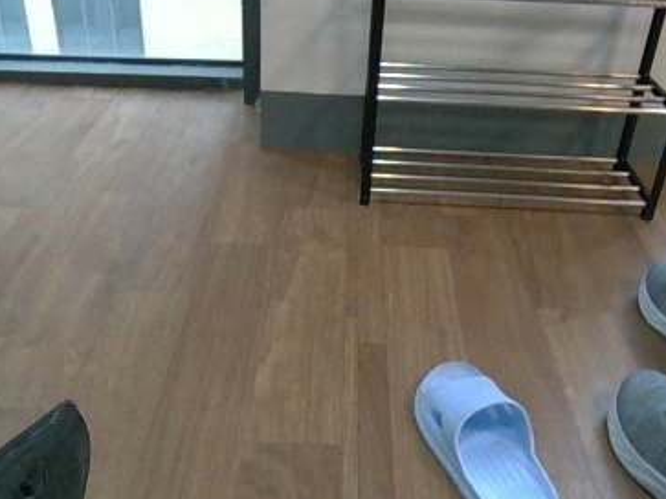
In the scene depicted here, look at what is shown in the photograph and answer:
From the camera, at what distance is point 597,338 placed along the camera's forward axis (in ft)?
3.049

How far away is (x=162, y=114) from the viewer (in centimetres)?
157.2

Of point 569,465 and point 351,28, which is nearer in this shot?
point 569,465

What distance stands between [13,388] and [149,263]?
29.1cm

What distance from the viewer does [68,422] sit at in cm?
9.5

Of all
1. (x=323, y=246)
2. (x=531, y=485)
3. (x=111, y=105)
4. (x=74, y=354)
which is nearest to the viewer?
(x=531, y=485)

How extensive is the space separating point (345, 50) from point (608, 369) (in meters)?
0.756

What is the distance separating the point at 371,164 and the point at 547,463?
654mm

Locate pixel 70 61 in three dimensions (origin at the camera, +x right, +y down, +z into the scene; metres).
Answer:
(-0.642, -0.459, 1.784)

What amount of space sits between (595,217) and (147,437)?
0.803 metres

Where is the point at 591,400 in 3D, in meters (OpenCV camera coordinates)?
(0.292, 0.171, 0.829)

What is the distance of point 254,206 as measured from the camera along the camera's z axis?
3.991ft

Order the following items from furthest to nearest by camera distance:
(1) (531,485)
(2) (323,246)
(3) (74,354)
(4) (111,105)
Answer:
1. (4) (111,105)
2. (2) (323,246)
3. (3) (74,354)
4. (1) (531,485)

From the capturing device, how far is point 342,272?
3.433 ft

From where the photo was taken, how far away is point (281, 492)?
70.8 cm

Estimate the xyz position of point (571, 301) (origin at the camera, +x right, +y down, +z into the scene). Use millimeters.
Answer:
(322, 71, 997)

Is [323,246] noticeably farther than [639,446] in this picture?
Yes

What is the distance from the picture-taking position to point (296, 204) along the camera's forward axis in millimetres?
1225

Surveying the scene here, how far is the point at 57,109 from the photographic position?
1583 mm

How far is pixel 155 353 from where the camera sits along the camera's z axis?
2.900 ft

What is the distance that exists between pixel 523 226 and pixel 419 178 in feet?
0.720

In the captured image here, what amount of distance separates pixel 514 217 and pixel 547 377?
0.392 metres

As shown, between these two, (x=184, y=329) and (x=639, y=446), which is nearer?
(x=639, y=446)
